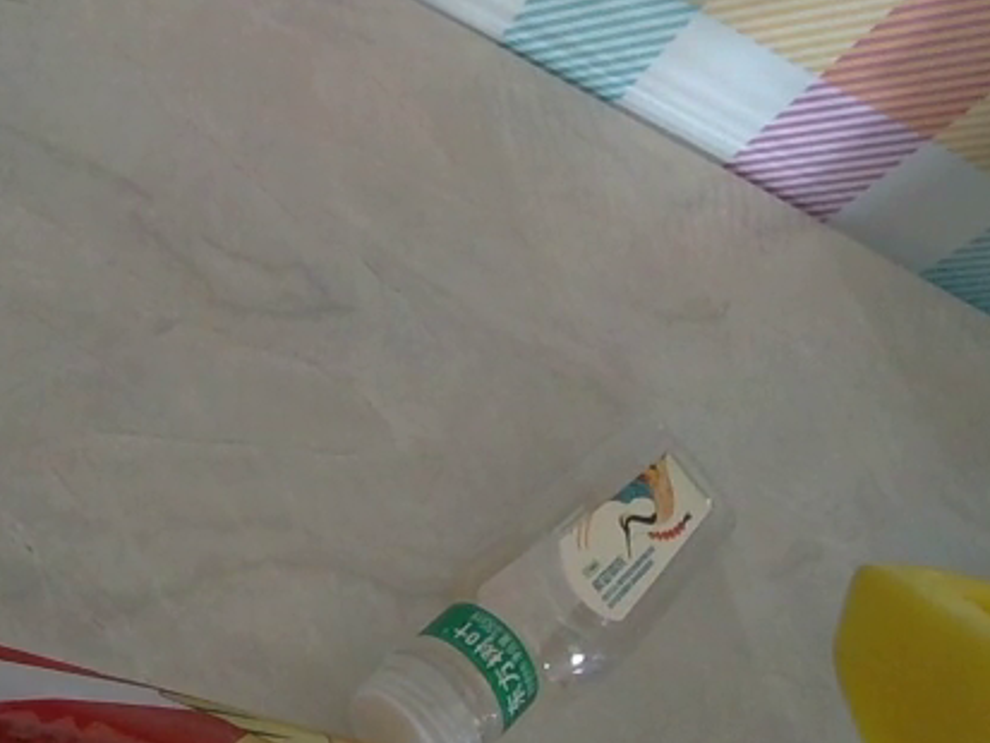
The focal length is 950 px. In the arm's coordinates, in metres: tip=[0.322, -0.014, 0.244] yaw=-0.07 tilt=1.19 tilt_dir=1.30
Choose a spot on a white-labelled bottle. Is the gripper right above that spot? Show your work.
White-labelled bottle: pixel (550, 617)
Spot straight below the gripper: below the image
Gap right in the image ≈ 0.150 m
Gap up in the image ≈ 0.073 m
Image right, in the arm's axes = (cos(yaw), sin(yaw)) = (cos(-0.07), sin(-0.07)) = (0.998, -0.070)
Image up, in the arm's axes = (-sin(yaw), cos(yaw)) = (0.070, 0.998)
Move = gap right * image right + gap up * image up = 0.150 * (0.998, -0.070) + 0.073 * (0.070, 0.998) = (0.155, 0.062) m
Target = tip + move = (0.322, -0.014) + (0.155, 0.062) = (0.477, 0.048) m
Distance to move = sqrt(0.155^2 + 0.062^2) = 0.167 m
Lined up (within 0.02 m)? 0.167 >= 0.02, so no
